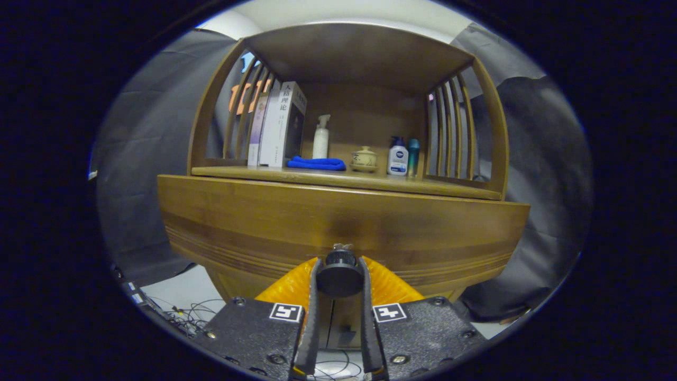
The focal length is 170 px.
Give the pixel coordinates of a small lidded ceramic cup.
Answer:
(364,159)

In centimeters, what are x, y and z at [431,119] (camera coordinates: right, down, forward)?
(30.3, -29.1, 47.5)

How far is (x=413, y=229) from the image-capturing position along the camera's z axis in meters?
0.149

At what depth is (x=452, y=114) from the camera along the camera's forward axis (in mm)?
353

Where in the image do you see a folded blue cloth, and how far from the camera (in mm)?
[316, 163], 404 mm

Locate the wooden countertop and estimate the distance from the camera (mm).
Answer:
(439, 185), 199 mm

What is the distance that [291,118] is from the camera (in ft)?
1.286

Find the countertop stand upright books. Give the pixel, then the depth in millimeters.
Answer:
(277, 124), 369 millimeters

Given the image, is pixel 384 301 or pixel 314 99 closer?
pixel 384 301

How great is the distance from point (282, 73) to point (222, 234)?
580mm

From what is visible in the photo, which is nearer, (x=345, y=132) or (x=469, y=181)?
(x=469, y=181)

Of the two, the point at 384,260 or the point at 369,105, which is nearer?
the point at 384,260

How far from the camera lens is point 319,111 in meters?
0.517

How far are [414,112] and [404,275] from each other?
58.8 centimetres

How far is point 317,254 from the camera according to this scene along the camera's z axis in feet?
0.501

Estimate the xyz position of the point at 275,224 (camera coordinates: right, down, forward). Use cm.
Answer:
(-6.3, 3.3, 14.9)

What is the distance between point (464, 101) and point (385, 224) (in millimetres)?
404

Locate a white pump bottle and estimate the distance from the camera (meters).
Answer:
(320, 137), 0.488 meters

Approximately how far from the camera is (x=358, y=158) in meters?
0.469

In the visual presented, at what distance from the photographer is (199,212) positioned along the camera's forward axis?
5.80 inches

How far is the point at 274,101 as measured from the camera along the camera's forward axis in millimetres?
357

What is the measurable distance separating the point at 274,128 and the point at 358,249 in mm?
377

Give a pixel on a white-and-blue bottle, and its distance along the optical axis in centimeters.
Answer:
[398, 156], 50.2 centimeters
